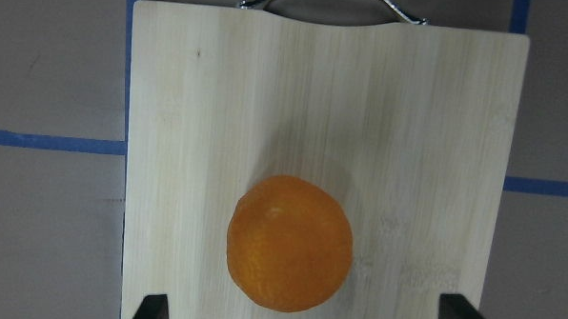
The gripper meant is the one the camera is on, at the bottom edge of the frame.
Moving forward 0.03 metres along where it's aimed, does the hand stay short of the orange? -> Yes.
Where is the wooden cutting board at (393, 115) vertically relative to where my hand is pointing, in the wrist camera image? Round it. -> A correction of 0.06 metres up.
Along the gripper's pointing direction, how far is the fingertip plane from the wooden cutting board? Round it. -> I'd say 0.12 metres.
